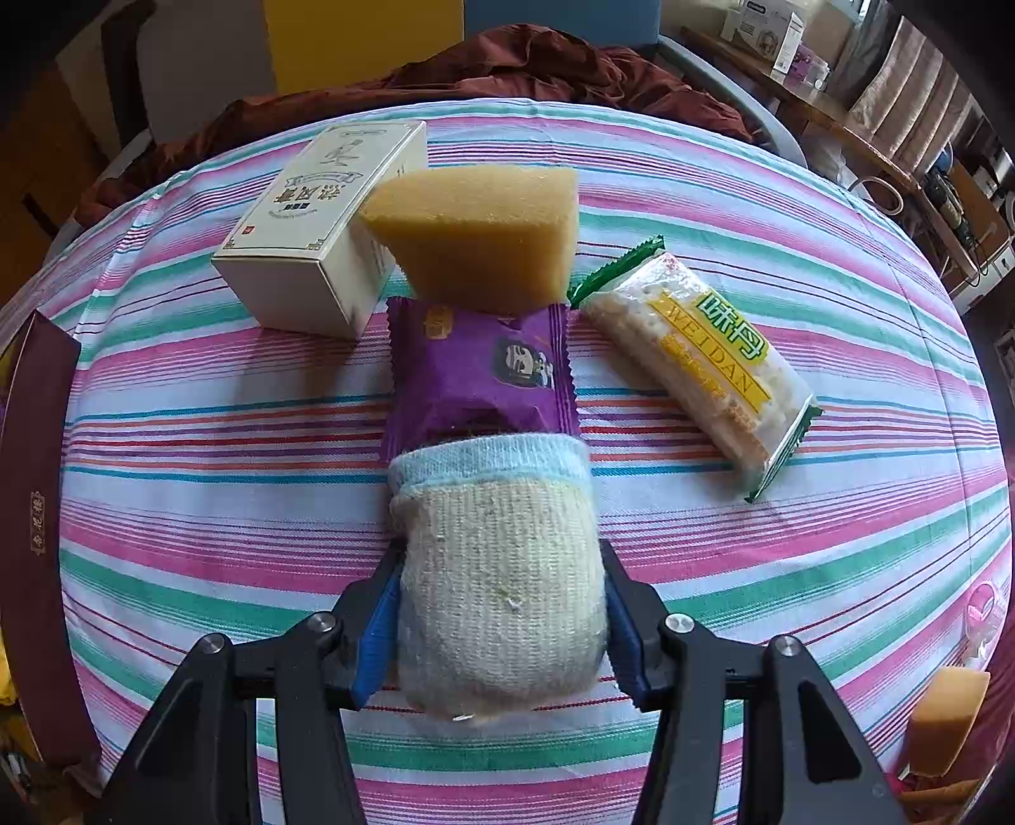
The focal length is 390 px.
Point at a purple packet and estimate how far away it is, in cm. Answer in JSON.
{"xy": [470, 374], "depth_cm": 10.9}
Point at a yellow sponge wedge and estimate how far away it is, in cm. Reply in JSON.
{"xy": [484, 238], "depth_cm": 10.4}
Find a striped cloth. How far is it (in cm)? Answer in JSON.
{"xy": [227, 497], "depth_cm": 12.3}
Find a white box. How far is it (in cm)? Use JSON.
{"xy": [301, 262], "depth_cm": 10.0}
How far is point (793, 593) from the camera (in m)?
0.115
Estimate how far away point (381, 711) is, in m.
0.102
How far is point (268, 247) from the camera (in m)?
0.101
